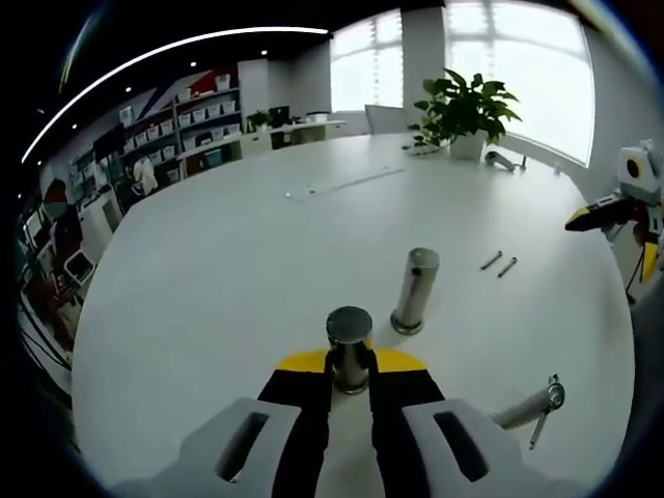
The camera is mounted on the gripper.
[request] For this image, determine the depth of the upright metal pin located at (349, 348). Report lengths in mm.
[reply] 88 mm
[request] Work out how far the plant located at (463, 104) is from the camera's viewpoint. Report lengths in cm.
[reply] 57.1 cm
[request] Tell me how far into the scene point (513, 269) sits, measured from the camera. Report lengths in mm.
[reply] 200 mm
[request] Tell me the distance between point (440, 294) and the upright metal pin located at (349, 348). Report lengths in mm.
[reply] 125 mm
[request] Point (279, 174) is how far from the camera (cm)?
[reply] 49.6 cm
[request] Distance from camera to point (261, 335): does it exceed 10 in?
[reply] no
